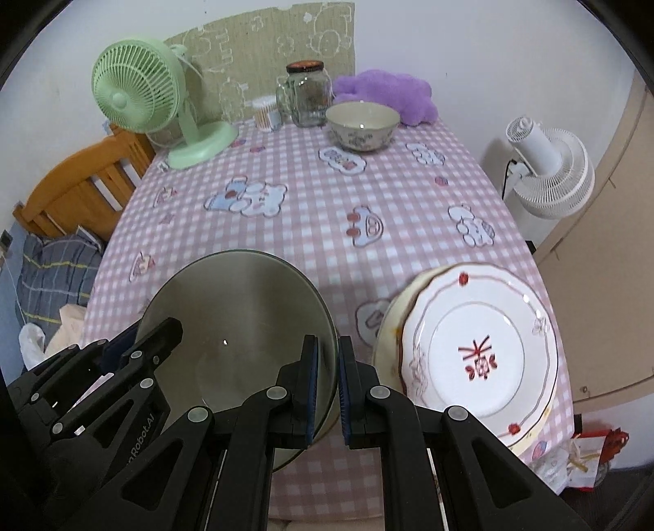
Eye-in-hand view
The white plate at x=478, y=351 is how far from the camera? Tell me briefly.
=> Approximately 20.3 centimeters.
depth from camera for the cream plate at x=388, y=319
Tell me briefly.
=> Around 21.2 centimeters.
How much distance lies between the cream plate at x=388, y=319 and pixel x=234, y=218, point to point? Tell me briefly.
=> Around 25.3 centimeters.
